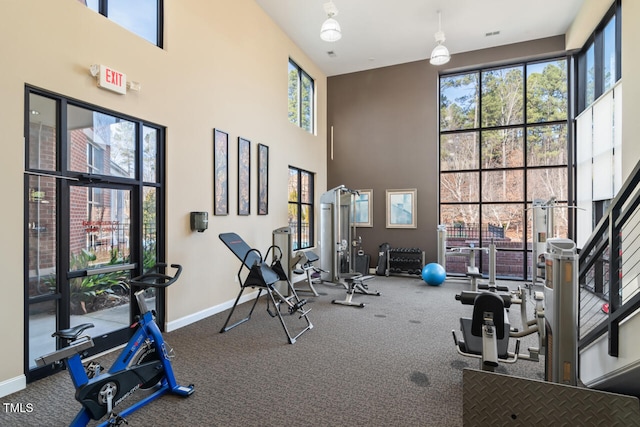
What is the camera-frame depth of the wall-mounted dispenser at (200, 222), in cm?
441.4
